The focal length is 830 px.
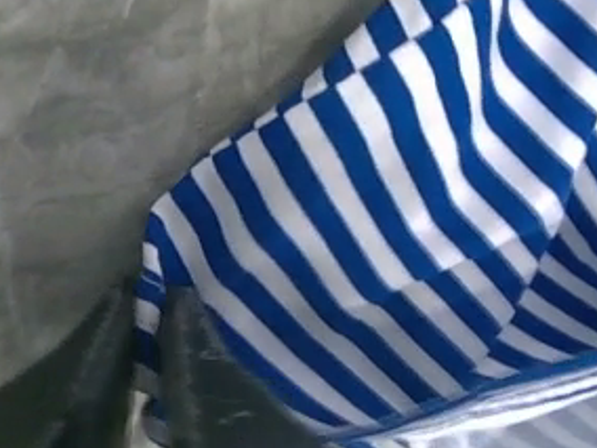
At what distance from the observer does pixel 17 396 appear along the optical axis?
0.293 ft

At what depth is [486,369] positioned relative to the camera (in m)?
0.180

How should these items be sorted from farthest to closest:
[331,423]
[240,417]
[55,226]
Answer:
1. [331,423]
2. [55,226]
3. [240,417]

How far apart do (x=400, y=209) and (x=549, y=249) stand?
0.040 meters

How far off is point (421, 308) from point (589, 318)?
4.0cm

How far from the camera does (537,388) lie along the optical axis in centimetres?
17.8

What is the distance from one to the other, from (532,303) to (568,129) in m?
0.038

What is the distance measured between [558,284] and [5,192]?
0.119m

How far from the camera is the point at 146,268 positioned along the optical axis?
0.146m

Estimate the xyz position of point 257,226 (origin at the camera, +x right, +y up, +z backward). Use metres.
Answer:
(-0.008, 0.000, -0.156)

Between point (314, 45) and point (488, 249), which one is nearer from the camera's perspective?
point (314, 45)

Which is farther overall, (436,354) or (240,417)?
(436,354)

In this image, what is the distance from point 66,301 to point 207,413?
6.5 centimetres

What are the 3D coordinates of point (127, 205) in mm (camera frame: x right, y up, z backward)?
(-30, 3, -141)

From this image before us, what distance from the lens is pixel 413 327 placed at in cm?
17.4

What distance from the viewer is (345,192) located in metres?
0.160

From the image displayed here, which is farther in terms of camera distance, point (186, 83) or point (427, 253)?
point (427, 253)

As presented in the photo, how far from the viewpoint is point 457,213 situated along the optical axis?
0.171 metres

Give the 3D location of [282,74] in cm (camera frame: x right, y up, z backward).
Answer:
(-0.3, 2.6, -14.6)

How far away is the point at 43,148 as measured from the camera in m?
0.129

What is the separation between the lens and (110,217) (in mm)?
141

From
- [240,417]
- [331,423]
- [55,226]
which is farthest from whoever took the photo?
[331,423]
